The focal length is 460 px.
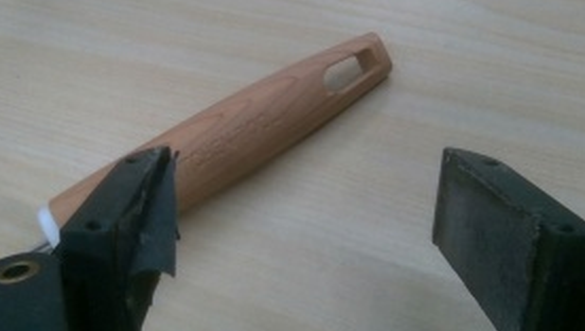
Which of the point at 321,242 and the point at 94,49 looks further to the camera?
the point at 94,49

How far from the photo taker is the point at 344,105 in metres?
0.162

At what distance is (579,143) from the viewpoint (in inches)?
5.99

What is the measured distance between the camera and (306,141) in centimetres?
16.3

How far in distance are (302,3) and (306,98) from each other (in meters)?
0.063

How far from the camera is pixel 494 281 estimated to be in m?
0.081

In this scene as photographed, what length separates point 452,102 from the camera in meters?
0.164

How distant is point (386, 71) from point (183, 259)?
9.7cm

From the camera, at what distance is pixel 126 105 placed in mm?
179

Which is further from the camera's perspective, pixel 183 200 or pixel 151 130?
pixel 151 130

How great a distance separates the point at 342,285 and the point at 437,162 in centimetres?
5.1

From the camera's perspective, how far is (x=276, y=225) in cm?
14.9

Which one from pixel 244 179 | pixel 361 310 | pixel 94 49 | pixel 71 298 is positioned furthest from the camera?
pixel 94 49

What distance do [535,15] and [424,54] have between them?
0.147 ft

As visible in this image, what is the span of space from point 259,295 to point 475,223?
7.5cm

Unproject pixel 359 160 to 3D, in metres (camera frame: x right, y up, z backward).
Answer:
(0.022, 0.002, -0.157)

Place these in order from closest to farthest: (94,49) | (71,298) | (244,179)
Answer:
(71,298), (244,179), (94,49)

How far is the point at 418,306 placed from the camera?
13.5 cm

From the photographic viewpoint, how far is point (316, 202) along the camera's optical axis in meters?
0.152

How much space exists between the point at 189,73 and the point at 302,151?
59mm

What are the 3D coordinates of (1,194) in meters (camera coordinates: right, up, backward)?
(-0.110, -0.011, -0.166)

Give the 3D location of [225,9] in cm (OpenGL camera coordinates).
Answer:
(-2.9, 6.8, -19.7)

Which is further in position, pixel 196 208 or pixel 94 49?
pixel 94 49
